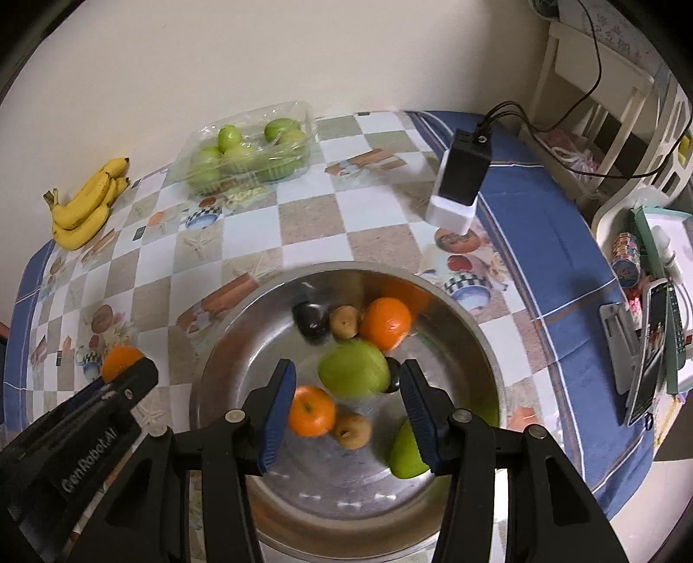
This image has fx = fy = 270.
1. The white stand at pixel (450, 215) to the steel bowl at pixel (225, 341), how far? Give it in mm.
roughly 240 mm
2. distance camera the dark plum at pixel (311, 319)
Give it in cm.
20.9 cm from the camera.
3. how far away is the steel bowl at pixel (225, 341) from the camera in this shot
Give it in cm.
About 19.6 cm.
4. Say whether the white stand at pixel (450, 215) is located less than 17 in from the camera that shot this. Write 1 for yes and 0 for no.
1
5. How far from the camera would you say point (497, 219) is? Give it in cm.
About 27.0 cm from the camera.
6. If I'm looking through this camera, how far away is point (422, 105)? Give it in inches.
About 14.7 in.
